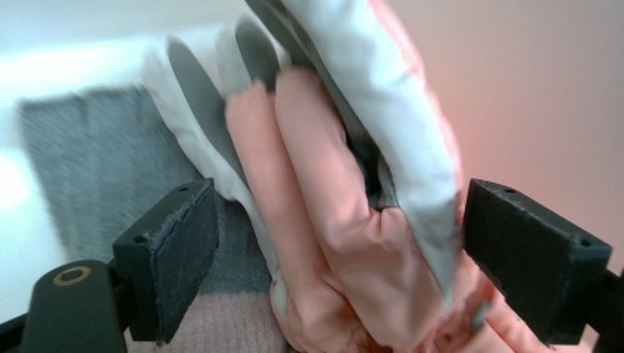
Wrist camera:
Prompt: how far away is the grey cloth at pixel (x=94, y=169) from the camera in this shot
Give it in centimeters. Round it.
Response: Roughly 15 centimeters.

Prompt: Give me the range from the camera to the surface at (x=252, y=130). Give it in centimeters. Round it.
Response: Roughly 10 centimeters.

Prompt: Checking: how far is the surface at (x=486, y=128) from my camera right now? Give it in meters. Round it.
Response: Roughly 0.26 meters.

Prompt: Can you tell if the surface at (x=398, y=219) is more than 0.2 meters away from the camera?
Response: No.

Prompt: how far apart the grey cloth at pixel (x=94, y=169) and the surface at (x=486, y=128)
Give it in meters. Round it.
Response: Roughly 0.27 meters.

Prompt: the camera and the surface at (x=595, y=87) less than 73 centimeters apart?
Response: Yes.

